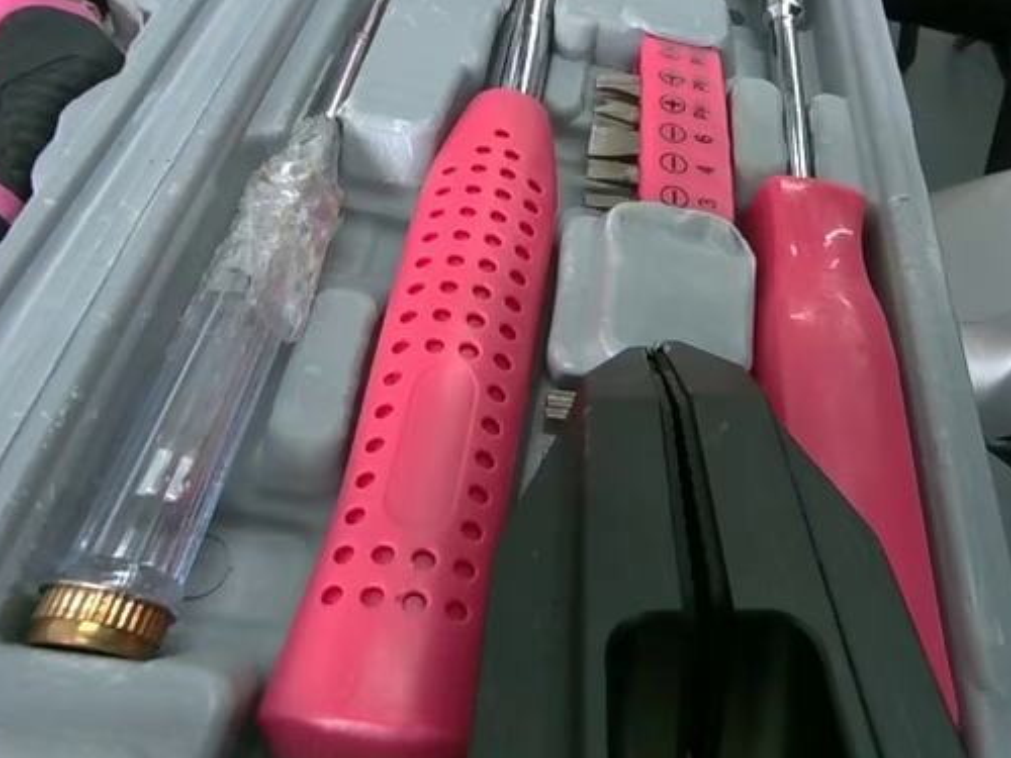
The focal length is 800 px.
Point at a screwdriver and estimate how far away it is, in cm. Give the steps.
Location: (823, 346)
Opposite edges: (755, 343), (883, 317)
Size in the image = sqrt((883 - 755)**2 + (343 - 317)**2) = 131 px
Physical size ~ 2.0 cm
Depth = focal length * physical size / size in the image = 800 * 2.0 / 131 = 12.2 cm
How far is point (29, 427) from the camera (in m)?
0.086
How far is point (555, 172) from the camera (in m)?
0.130
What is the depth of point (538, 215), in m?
0.121
